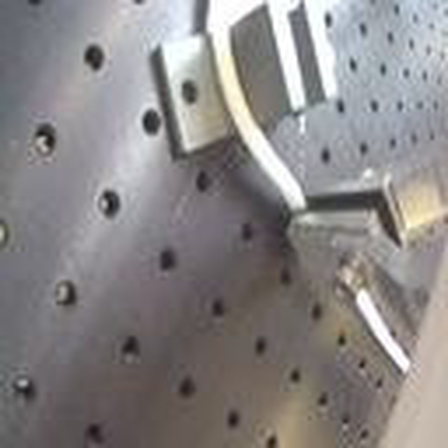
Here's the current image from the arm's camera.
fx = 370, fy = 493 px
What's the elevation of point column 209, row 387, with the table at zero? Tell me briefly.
Its height is 0.0 cm.
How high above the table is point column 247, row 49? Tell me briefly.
Its height is 1.5 cm.
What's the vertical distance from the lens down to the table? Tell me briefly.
It's 11.2 cm up.
